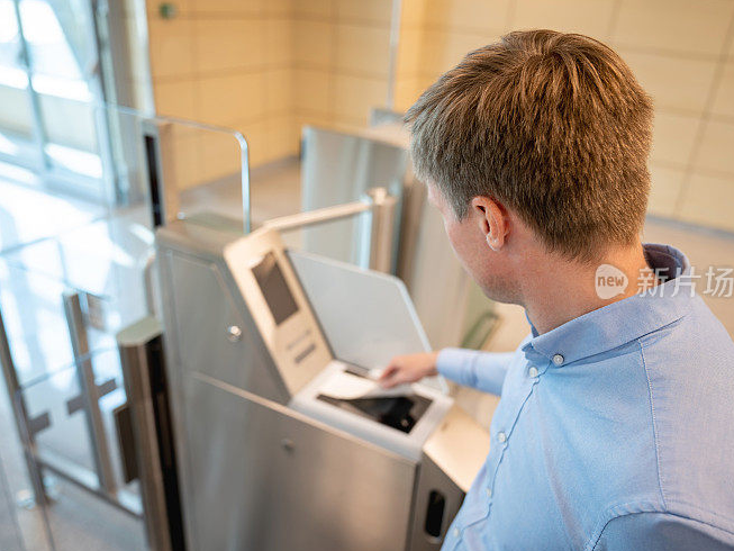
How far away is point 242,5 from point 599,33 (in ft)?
8.84

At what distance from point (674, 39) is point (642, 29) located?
23 cm

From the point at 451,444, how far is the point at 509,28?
3.98 meters

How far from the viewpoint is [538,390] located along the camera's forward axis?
28.2 inches

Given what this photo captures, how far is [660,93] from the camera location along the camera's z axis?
400 centimetres

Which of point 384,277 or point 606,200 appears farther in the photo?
point 384,277

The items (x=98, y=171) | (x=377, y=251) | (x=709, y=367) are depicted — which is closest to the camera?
(x=709, y=367)

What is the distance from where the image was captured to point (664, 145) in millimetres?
4102

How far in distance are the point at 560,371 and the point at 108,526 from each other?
70.5 inches

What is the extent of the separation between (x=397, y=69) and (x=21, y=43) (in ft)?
8.48

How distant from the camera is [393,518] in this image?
1129 millimetres

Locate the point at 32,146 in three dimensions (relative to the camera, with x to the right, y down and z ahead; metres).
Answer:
(-1.95, -0.75, 3.36)

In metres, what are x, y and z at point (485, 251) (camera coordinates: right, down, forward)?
(0.15, -0.03, 0.69)

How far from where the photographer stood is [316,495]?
1.22 metres

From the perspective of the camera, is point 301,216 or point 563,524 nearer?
point 563,524

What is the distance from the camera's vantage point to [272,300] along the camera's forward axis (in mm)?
1182

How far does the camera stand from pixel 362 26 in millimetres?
4650

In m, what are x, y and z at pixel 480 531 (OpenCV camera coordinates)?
(0.16, 0.37, 0.80)

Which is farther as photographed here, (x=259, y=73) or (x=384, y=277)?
(x=259, y=73)

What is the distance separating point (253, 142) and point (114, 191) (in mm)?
2445

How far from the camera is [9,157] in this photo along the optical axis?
2874 millimetres

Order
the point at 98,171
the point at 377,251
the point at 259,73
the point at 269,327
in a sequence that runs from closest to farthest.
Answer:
the point at 269,327 → the point at 377,251 → the point at 98,171 → the point at 259,73

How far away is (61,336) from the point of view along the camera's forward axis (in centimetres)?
253
